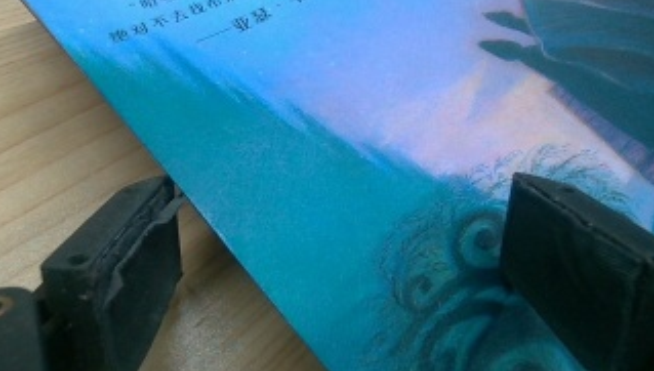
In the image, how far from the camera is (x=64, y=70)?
0.437 feet

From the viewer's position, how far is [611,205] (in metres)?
0.118

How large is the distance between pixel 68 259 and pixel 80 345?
1.2 cm

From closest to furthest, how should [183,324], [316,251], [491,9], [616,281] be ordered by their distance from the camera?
1. [616,281]
2. [316,251]
3. [183,324]
4. [491,9]

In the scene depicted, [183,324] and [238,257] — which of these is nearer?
[238,257]

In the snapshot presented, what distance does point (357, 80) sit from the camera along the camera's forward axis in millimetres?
115

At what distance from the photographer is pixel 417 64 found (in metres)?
0.127

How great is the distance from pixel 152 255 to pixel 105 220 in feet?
0.034

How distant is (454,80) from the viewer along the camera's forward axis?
0.127m

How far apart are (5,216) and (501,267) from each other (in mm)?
120

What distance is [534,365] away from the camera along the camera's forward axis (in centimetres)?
9.1

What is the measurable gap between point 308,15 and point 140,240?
8.1 cm

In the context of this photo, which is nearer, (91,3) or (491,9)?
(91,3)

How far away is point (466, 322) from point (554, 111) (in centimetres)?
7.6

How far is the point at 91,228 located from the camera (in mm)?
69

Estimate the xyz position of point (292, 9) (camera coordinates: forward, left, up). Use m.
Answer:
(0.123, 0.010, 0.049)

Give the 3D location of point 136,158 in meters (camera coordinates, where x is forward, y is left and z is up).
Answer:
(0.127, 0.056, 0.008)

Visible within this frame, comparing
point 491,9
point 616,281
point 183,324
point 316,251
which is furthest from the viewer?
point 491,9

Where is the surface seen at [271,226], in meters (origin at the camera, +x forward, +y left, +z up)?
(0.089, 0.011, -0.008)

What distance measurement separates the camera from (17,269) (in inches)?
4.07

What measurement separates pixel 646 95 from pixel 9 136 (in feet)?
0.659

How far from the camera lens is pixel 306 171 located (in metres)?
0.096

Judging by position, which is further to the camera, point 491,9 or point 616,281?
point 491,9
